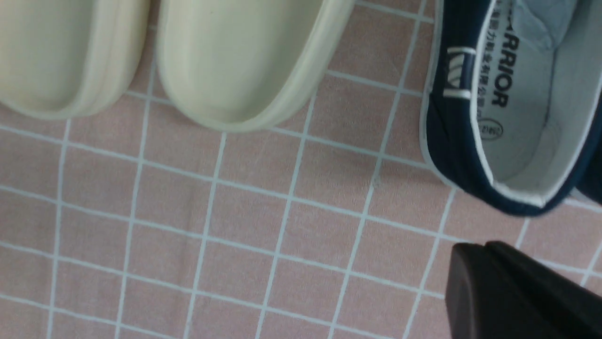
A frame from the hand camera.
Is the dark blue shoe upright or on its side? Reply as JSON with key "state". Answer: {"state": "on its side"}
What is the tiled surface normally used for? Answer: Walking on
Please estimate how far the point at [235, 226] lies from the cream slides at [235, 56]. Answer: 11.0 cm
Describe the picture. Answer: Pale cream footwear and a dark blue shoe with a light sole and printed lettering lie on a tiled floor, with a dark object at the lower right corner.
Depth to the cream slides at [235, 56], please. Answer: 24.4 cm
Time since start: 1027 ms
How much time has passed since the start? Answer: 1027 ms have passed since the start.
